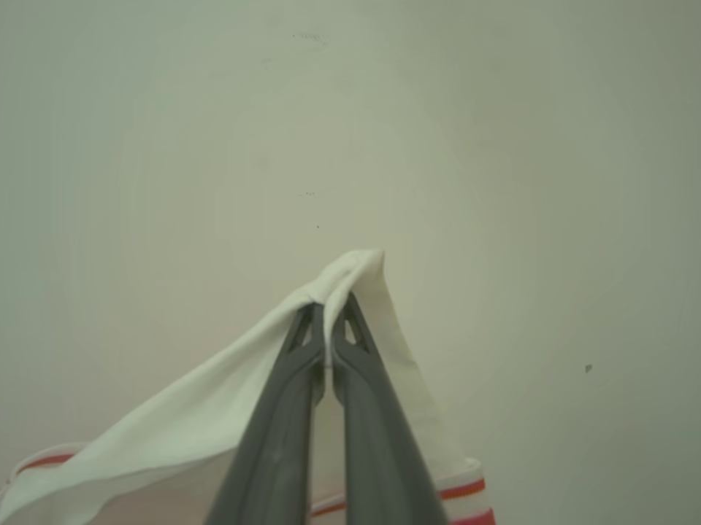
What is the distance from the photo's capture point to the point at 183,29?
0.960ft

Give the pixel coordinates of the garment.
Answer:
(196, 422)

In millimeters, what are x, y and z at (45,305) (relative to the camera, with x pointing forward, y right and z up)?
(265, -235, -33)

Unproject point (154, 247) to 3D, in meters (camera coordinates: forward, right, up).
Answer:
(0.273, -0.150, 0.011)

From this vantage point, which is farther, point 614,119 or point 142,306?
point 614,119

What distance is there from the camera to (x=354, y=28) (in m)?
0.30

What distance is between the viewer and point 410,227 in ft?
0.95

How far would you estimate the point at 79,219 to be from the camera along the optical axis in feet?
0.89

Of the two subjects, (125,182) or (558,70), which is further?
(558,70)

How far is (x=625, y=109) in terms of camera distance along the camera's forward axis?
31.0cm

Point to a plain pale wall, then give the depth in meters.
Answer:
(532,181), 0.296 meters

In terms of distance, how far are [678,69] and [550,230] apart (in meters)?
0.19

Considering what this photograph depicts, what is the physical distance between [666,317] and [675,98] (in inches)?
7.49

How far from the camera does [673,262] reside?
303mm

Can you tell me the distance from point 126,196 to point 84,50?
0.418 feet

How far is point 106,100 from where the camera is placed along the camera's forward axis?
27.9cm

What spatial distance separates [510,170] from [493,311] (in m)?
0.11

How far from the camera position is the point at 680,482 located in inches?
10.87
